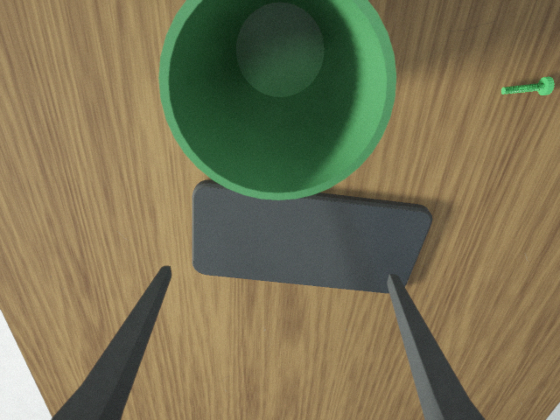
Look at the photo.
Which way to the phone at pixel (x=306, y=238) from the tool tip, left or right?
[a] right
[b] left
Answer: [a] right
How far forward of the tool tip is the bolt at pixel (x=539, y=87), along the tool axis?
[a] 10.6 cm
[b] 29.7 cm
[c] 17.7 cm
Answer: [a] 10.6 cm
aim check on the point at (x=262, y=87), tolerance 2.3 cm
[a] No
[b] Yes
Answer: [a] No
Project the fingertip-to-phone at pixel (x=306, y=238) vector onto the approach axis: how long is it?
[a] 18.6 cm
[b] 34.7 cm
[c] 5.4 cm
[d] 10.0 cm
Answer: [d] 10.0 cm
Are you pointing at the cup at pixel (x=277, y=91) closely enough that the miss is under 2 cm?
[a] Yes
[b] No
Answer: [b] No
Could you tell me how far to the left or right the bolt at pixel (x=539, y=87) is from the fingers?
[a] 13.9 cm to the left
[b] 13.9 cm to the right
Answer: [b] 13.9 cm to the right
